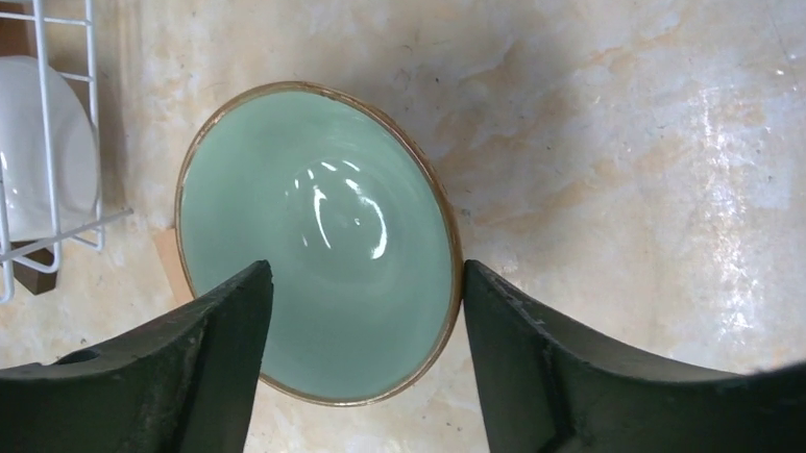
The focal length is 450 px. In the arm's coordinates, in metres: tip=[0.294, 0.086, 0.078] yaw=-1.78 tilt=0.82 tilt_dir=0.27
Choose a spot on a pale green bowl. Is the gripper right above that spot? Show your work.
Pale green bowl: at (309, 192)
Where the gripper would land: (396, 250)
Offset right in the picture ≈ -0.037 m
Offset up in the picture ≈ 0.020 m
Picture right, in the arm's axes = (cos(yaw), sin(yaw)) = (cos(-1.78), sin(-1.78)) = (-0.208, -0.978)
Picture up, in the arm's axes = (-sin(yaw), cos(yaw)) = (0.978, -0.208)
Move = offset right * picture right + offset up * picture up = -0.037 * (-0.208, -0.978) + 0.020 * (0.978, -0.208) = (0.027, 0.032) m
New position = tip + move = (0.294, 0.086) + (0.027, 0.032) = (0.321, 0.118) m
Length of the move = sqrt(0.027^2 + 0.032^2) = 0.042 m
Lined up (within 0.02 m)? 0.042 >= 0.02, so no
